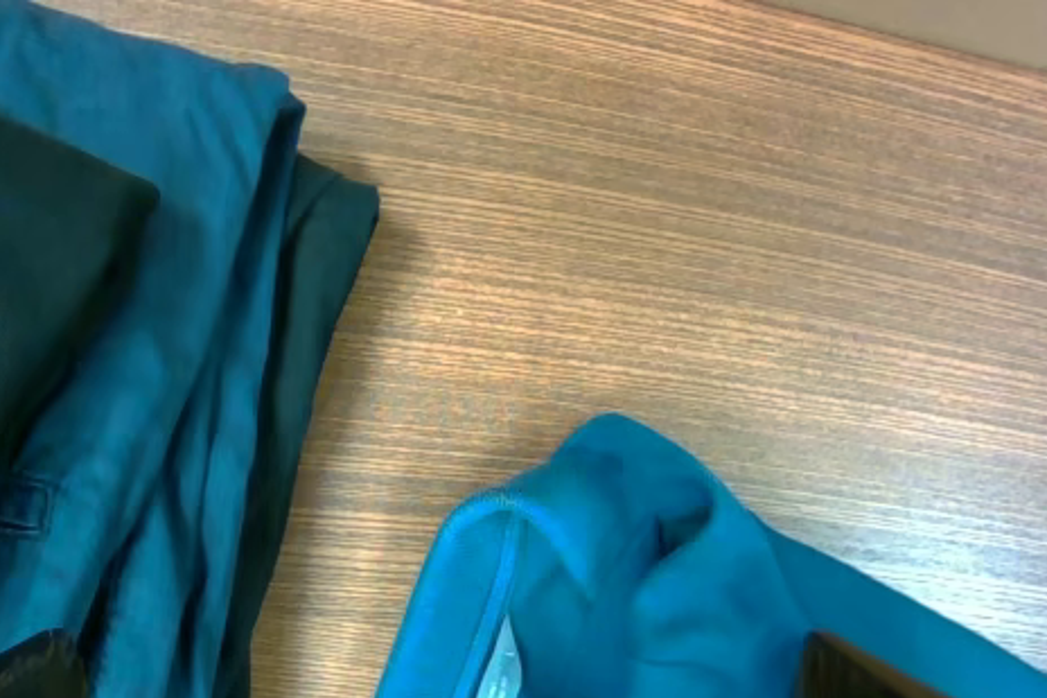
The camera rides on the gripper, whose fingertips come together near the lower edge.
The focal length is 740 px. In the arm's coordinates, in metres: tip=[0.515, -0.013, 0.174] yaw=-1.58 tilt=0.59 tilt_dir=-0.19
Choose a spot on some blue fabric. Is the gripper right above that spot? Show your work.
Blue fabric: at (109, 529)
Where the gripper would land: (380, 556)
Gap right in the image ≈ -0.074 m
Gap up in the image ≈ 0.013 m
Image right, in the arm's axes = (cos(yaw), sin(yaw)) = (cos(-1.58), sin(-1.58)) = (-0.009, -1.000)
Image up, in the arm's axes = (-sin(yaw), cos(yaw)) = (1.000, -0.009)
Move = gap right * image right + gap up * image up = -0.074 * (-0.009, -1.000) + 0.013 * (1.000, -0.009) = (0.014, 0.074) m
Goal = tip + move = (0.515, -0.013) + (0.014, 0.074) = (0.529, 0.061) m
Length of the move = sqrt(0.014^2 + 0.074^2) = 0.075 m
Lined up (within 0.02 m)? 0.075 >= 0.02, so no
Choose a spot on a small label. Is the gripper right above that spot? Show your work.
Small label: at (499, 687)
Where the gripper would land: (380, 556)
Gap right in the image ≈ 0.040 m
Gap up in the image ≈ -0.044 m
Image right, in the arm's axes = (cos(yaw), sin(yaw)) = (cos(-1.58), sin(-1.58)) = (-0.009, -1.000)
Image up, in the arm's axes = (-sin(yaw), cos(yaw)) = (1.000, -0.009)
Move = gap right * image right + gap up * image up = 0.040 * (-0.009, -1.000) + (-0.044) * (1.000, -0.009) = (-0.044, -0.040) m
Goal = tip + move = (0.515, -0.013) + (-0.044, -0.040) = (0.471, -0.053) m
Length of the move = sqrt((-0.044)^2 + (-0.040)^2) = 0.059 m
Lined up (within 0.02 m)? 0.059 >= 0.02, so no
